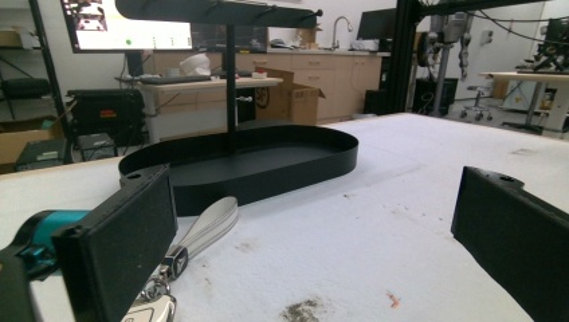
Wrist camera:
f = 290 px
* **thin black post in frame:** yes
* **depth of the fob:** 16.6 cm
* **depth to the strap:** 23.4 cm
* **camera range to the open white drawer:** no open white drawer in view
